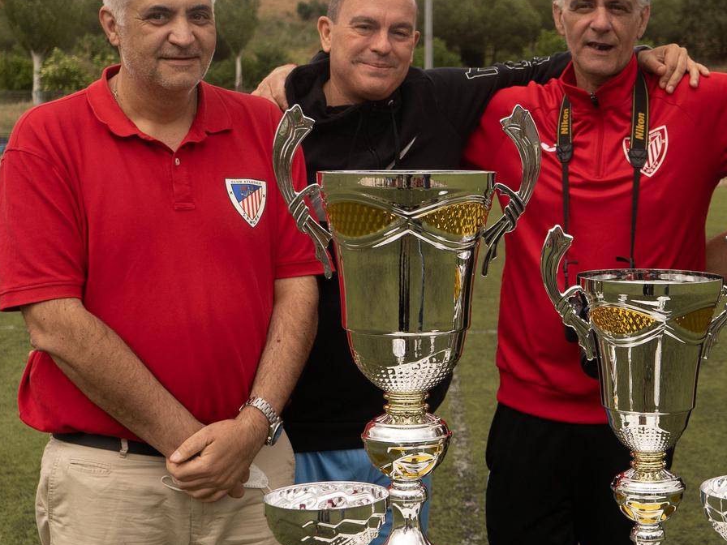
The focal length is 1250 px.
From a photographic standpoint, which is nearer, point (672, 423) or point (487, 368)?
point (672, 423)

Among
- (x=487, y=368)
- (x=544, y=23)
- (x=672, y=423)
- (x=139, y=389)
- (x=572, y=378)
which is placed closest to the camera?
(x=672, y=423)

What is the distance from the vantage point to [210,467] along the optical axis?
267 cm

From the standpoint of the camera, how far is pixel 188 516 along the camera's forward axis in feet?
9.32

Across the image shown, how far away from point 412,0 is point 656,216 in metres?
0.82

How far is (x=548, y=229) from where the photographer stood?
123 inches

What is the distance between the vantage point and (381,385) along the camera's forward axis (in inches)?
84.1

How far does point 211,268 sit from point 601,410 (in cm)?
107

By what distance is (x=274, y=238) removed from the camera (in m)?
2.85

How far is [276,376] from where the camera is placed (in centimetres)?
279

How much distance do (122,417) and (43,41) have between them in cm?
4511

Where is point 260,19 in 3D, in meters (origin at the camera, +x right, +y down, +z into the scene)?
(-5.16, -12.77, 63.59)

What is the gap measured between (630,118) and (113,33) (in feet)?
4.20

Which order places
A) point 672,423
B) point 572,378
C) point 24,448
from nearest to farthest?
point 672,423, point 572,378, point 24,448

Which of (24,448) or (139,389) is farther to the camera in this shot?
(24,448)

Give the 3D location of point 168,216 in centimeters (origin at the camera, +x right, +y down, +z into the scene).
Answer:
(-41, -12, 270)

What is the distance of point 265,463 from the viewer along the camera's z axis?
2.92m

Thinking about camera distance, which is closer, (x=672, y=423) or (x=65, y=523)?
(x=672, y=423)

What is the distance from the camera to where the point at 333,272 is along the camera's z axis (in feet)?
7.52

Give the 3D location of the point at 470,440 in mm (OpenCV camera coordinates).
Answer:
(584, 915, 6876)

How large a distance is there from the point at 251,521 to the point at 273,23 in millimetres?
61565

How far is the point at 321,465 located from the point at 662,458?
140 centimetres

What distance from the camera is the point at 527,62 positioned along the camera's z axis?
3.58 m
